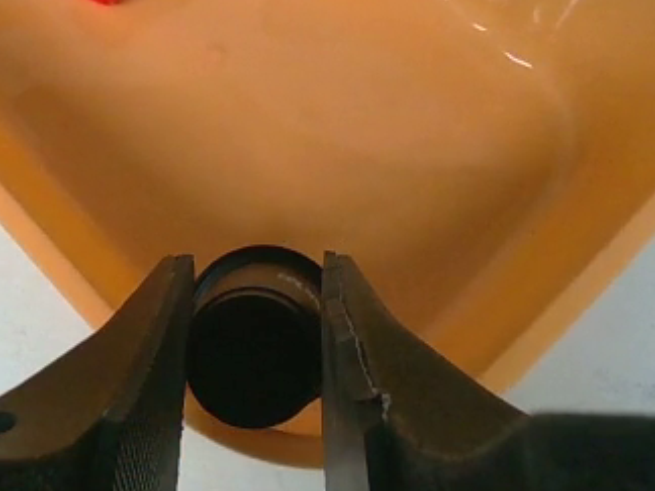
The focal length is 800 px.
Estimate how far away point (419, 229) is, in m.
0.23
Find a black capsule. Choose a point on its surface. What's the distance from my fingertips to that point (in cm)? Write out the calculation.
Where the fingertips would meet: at (226, 281), depth ~ 14.9 cm
Black capsule: at (255, 342), depth ~ 13.5 cm
Forward = object depth - fingertip depth = 13.5 - 14.9 = -1.4 cm
Right of the fingertips ~ 0.5 cm
Down from the fingertips ~ 0.9 cm
Straight-line distance = sqrt(forward**2 + right**2 + down**2) = sqrt((-1.4)**2 + 0.5**2 + 0.9**2) = 1.7 cm
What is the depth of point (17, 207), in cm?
16.7
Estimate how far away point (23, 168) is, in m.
0.24
